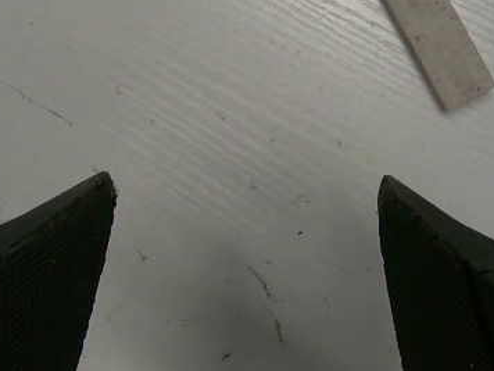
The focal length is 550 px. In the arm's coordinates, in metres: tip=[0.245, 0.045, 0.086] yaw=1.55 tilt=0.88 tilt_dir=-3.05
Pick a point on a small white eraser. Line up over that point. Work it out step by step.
Small white eraser: pixel (422, 11)
Where the gripper would land: (277, 165)
Error right in the image ≈ 0.057 m
Error up in the image ≈ 0.060 m
Image right, in the arm's axes = (cos(yaw), sin(yaw)) = (cos(1.55), sin(1.55)) = (0.021, 1.000)
Image up, in the arm's axes = (-sin(yaw), cos(yaw)) = (-1.000, 0.021)
Move = error right · image right + error up · image up = 0.057 · (0.021, 1.000) + 0.060 · (-1.000, 0.021) = (-0.059, 0.058) m
Target = tip + move = (0.245, 0.045) + (-0.059, 0.058) = (0.186, 0.103) m
Length of the move = √((-0.059)² + 0.058²) = 0.083 m
Lined up before the move (within 0.02 m)? 0.083 ≥ 0.02, so no
